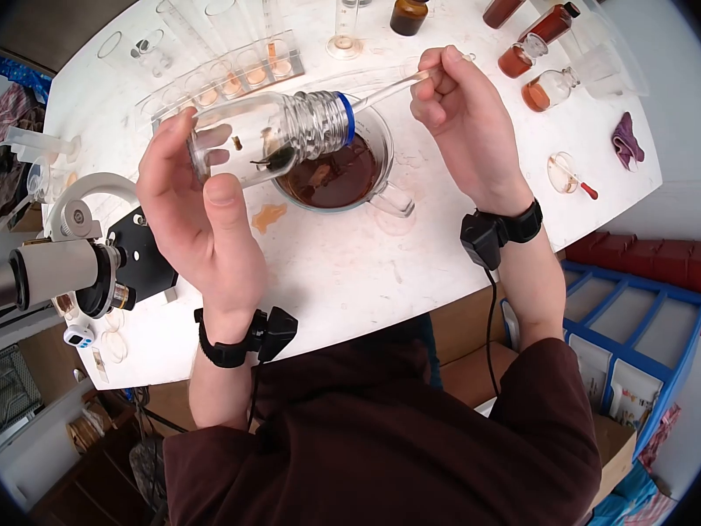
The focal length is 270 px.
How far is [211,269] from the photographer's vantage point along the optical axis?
15.7cm

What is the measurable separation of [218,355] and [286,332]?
0.234 ft

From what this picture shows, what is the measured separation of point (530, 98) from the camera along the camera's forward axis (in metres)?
0.288

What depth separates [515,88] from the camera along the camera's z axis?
29.8 centimetres

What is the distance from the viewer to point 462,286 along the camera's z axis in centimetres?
33.8

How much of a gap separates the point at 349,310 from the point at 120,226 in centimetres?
29.3

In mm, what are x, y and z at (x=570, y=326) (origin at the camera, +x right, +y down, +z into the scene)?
(799, 236, 711)

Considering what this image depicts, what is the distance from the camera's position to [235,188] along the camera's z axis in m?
0.125

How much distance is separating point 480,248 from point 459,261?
106 millimetres

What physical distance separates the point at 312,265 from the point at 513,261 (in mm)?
238

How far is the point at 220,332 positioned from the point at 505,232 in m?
0.283

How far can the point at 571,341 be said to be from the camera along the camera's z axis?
66.4 centimetres

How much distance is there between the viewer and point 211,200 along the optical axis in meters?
0.122

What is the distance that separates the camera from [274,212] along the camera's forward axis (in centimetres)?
30.4

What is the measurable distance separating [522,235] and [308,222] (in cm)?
23.6

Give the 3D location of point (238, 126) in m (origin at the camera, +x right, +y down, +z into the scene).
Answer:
(-0.078, -0.094, 0.157)

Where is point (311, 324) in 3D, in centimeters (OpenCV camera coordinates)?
(-4.9, 7.7, 32.8)

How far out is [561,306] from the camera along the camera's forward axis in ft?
0.929
